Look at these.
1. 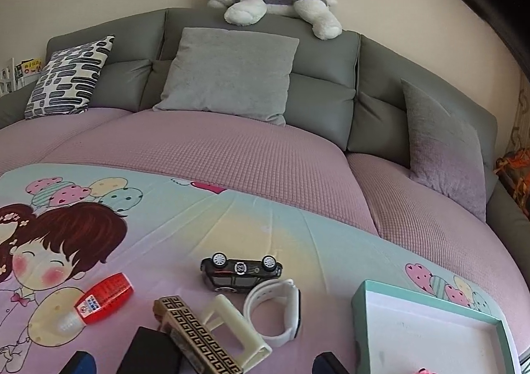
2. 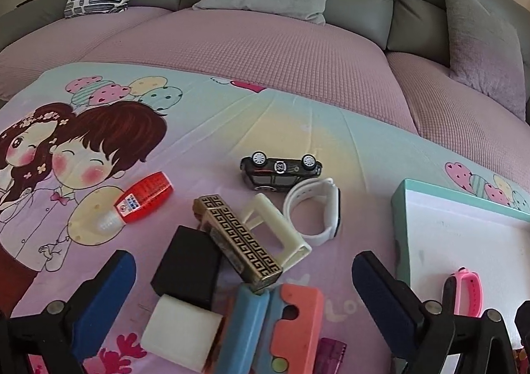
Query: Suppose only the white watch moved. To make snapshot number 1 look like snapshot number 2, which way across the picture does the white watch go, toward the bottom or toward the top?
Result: Toward the top
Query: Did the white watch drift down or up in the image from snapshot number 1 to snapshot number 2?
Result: Up
